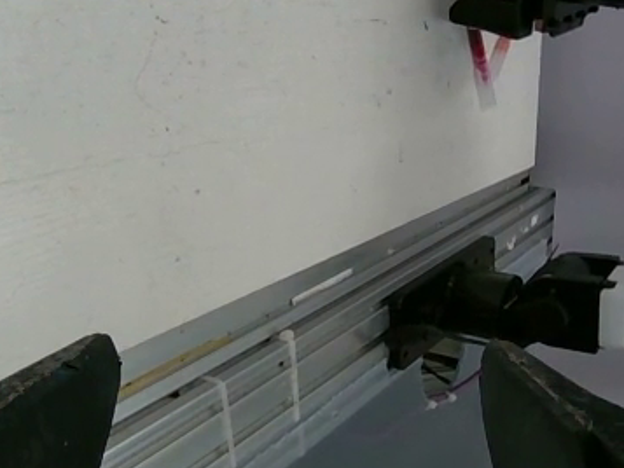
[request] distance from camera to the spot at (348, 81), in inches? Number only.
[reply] 18.4
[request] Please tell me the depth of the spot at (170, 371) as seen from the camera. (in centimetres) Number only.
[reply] 37.4
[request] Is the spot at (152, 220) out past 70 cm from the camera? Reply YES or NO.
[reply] NO
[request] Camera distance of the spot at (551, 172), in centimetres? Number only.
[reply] 84.3
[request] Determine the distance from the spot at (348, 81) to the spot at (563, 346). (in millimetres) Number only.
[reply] 266
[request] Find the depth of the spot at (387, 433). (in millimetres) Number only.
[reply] 590
